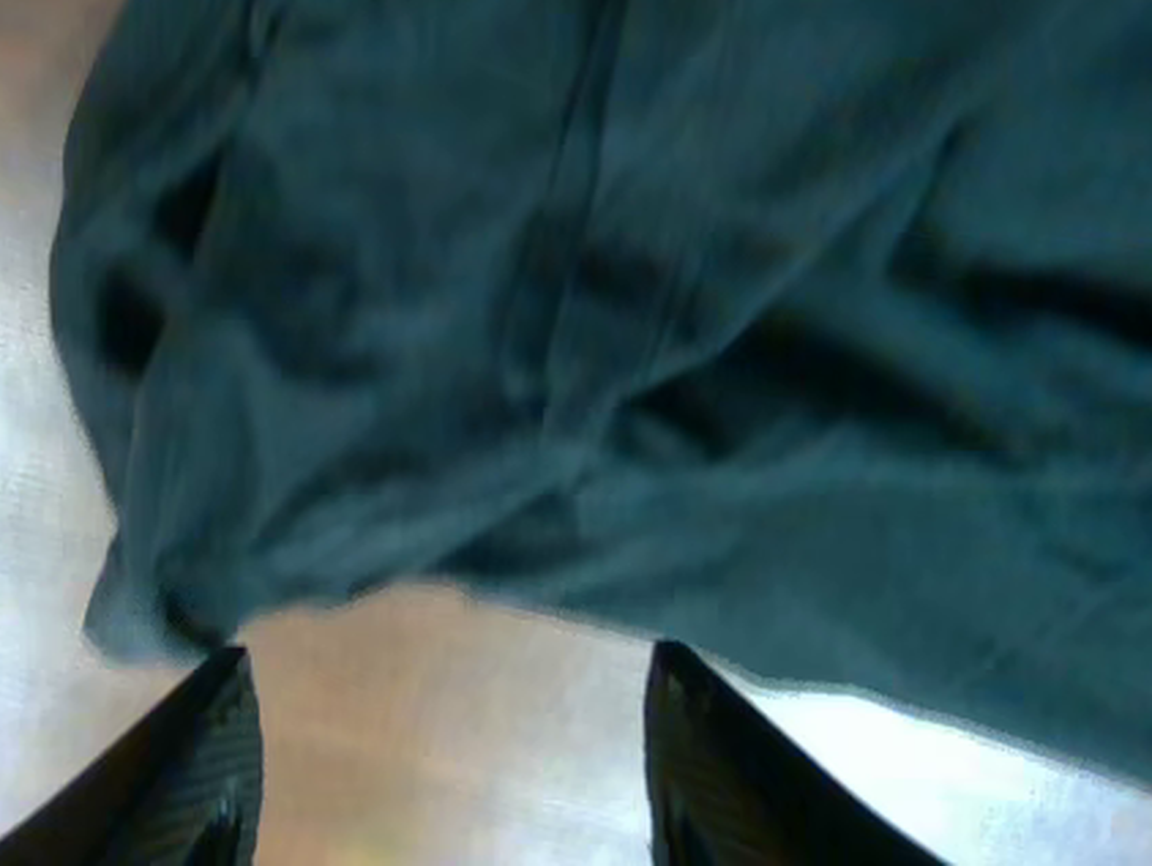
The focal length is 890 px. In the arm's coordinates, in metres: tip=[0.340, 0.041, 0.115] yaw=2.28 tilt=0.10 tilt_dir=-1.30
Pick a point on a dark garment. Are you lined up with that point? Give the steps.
Dark garment: pixel (689, 277)
Going straight down, the gripper lands at: (500, 330)
Error right in the image ≈ 0.040 m
Error up in the image ≈ 0.013 m
Image right, in the arm's axes = (cos(yaw), sin(yaw)) = (cos(2.28), sin(2.28)) = (-0.651, 0.759)
Image up, in the arm's axes = (-sin(yaw), cos(yaw)) = (-0.759, -0.651)
Move = error right * image right + error up * image up = 0.040 * (-0.651, 0.759) + 0.013 * (-0.759, -0.651) = (-0.036, 0.022) m
Target = tip + move = (0.340, 0.041) + (-0.036, 0.022) = (0.304, 0.063) m
Distance to move = sqrt((-0.036)^2 + 0.022^2) = 0.042 m
Lined up (within 0.02 m)? 0.042 >= 0.02, so no
